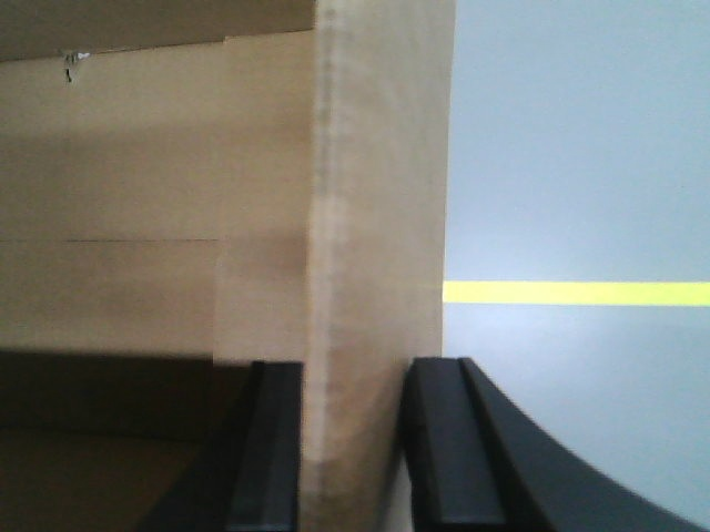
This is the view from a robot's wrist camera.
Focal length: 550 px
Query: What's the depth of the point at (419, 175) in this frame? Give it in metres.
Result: Around 0.134 metres
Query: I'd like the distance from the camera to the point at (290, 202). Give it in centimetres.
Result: Around 34.0 centimetres
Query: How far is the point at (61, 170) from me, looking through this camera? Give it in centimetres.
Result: Around 38.6 centimetres
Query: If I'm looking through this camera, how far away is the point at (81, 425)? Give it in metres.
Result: Around 0.365 metres
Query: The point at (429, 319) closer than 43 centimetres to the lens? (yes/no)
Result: Yes
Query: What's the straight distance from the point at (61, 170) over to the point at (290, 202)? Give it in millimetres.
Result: Around 170 millimetres
